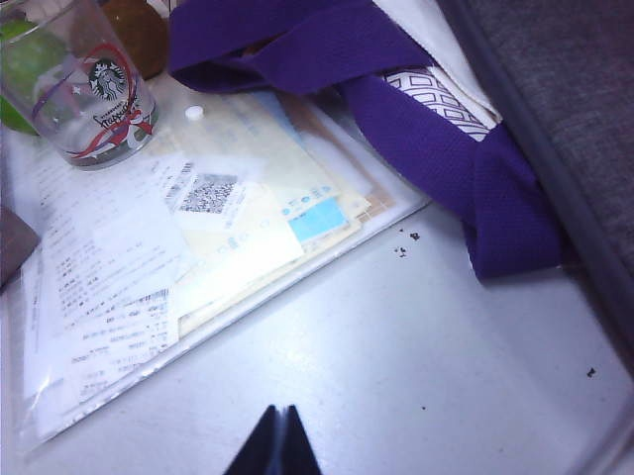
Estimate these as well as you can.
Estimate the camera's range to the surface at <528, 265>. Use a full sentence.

The depth of the surface at <528, 265> is 188 mm.

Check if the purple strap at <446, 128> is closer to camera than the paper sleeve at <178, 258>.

yes

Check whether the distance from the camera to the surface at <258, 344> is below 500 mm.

yes

